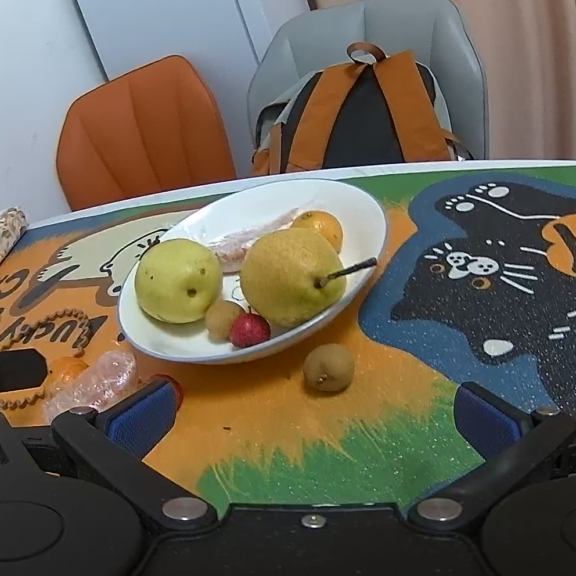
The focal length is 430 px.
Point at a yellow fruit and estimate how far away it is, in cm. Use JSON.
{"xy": [286, 262], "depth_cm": 23.6}
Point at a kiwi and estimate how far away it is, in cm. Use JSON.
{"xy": [328, 364], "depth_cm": 22.9}
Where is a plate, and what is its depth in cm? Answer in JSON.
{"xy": [283, 199], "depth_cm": 37.7}
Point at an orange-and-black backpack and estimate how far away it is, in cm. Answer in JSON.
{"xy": [360, 112], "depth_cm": 66.2}
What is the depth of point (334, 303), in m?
0.24
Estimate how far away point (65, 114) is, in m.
1.00
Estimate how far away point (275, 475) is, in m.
0.21
